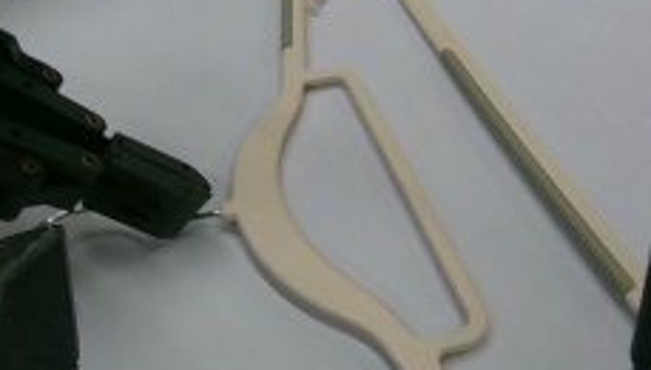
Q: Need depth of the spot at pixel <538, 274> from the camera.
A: 8.4 in.
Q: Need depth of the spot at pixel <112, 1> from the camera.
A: 14.5 in.
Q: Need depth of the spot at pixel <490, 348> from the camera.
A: 7.6 in.
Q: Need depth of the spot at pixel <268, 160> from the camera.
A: 10.1 in.
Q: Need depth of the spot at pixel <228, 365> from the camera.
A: 7.6 in.
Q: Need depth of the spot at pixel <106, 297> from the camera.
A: 8.4 in.
